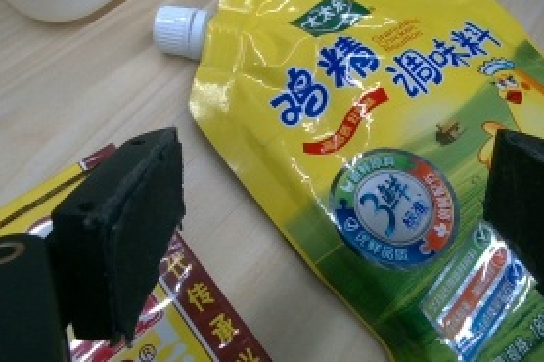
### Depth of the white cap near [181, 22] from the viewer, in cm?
The depth is 17.2 centimetres.

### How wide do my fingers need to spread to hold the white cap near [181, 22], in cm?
Best guess: 2.2 centimetres.

